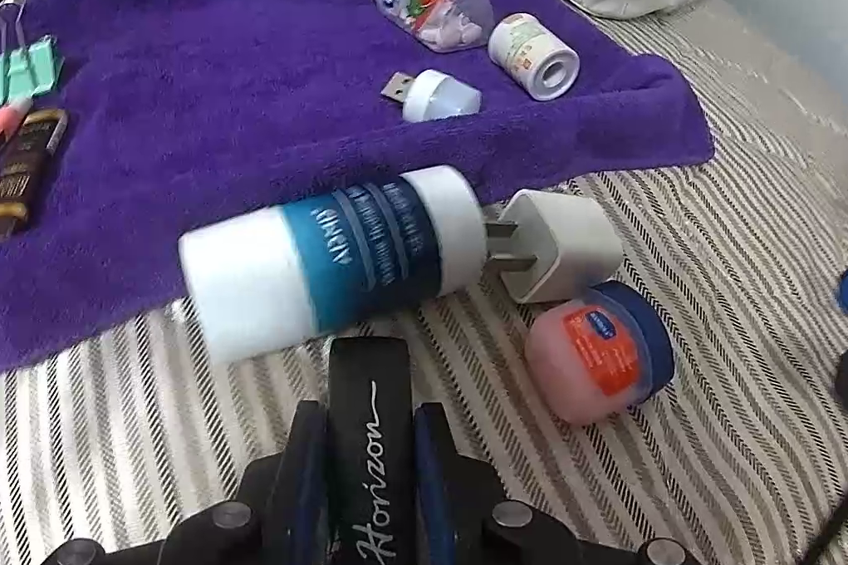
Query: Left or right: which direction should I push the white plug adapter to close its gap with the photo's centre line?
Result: left
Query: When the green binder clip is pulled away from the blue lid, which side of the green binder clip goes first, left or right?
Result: left
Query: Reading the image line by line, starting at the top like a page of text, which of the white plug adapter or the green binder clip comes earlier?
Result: the green binder clip
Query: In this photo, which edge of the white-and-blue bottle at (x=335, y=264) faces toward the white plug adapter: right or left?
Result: right
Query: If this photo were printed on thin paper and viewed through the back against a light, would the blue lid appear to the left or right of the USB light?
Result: left
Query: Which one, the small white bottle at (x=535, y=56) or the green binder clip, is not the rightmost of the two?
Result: the green binder clip
